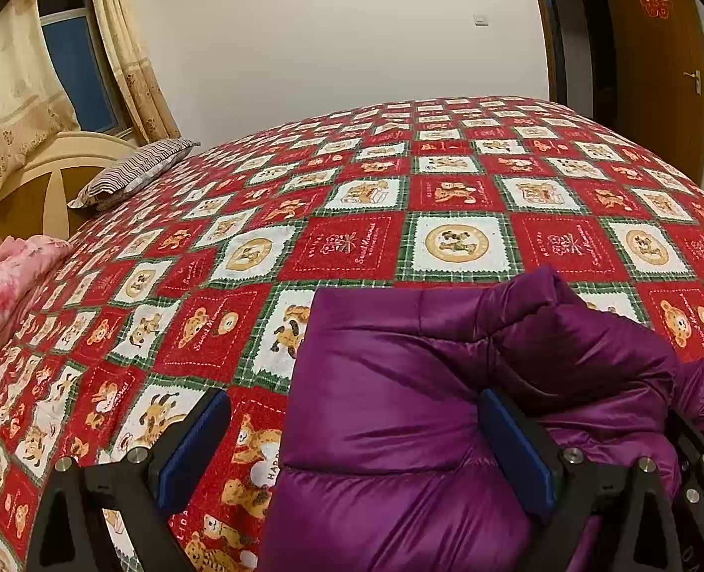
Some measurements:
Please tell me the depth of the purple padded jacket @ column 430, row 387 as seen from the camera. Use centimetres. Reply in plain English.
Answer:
The camera is 9.7 cm from the purple padded jacket @ column 430, row 387.
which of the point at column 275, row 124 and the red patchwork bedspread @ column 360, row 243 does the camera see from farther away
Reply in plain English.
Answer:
My answer is the point at column 275, row 124.
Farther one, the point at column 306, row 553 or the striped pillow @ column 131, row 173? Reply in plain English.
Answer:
That's the striped pillow @ column 131, row 173.
